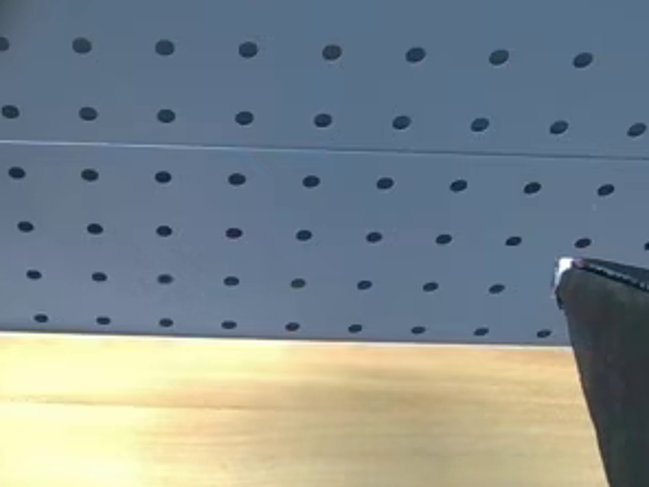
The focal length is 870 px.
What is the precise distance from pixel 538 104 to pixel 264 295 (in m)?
0.120

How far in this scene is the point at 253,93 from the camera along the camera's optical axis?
0.857 feet

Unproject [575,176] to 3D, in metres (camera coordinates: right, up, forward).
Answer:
(0.080, 0.022, 0.292)

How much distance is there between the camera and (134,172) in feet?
0.923

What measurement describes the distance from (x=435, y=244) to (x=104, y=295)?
0.124 metres

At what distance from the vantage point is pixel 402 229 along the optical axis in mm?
305

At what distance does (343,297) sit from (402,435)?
54 millimetres

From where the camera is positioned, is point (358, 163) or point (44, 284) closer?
point (358, 163)

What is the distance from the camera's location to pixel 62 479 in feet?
0.929

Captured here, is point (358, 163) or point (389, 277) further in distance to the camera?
point (389, 277)

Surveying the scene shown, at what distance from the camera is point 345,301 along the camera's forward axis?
33.2cm

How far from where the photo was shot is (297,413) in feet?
1.030

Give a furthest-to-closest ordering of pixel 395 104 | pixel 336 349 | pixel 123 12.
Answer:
pixel 336 349 → pixel 395 104 → pixel 123 12

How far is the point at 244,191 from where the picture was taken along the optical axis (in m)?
0.290

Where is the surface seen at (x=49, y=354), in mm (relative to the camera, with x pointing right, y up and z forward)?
(-104, -42, 318)

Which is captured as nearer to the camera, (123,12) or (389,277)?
(123,12)

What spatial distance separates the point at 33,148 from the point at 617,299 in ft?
0.708

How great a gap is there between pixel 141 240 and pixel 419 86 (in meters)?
0.112

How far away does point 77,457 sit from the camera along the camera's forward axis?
29.0cm

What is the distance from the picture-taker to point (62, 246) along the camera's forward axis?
304mm

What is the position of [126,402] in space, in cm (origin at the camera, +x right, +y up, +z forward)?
(-7.2, -5.8, 30.8)

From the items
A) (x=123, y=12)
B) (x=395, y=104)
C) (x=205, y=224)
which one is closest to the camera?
(x=123, y=12)

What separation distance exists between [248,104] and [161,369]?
112 mm
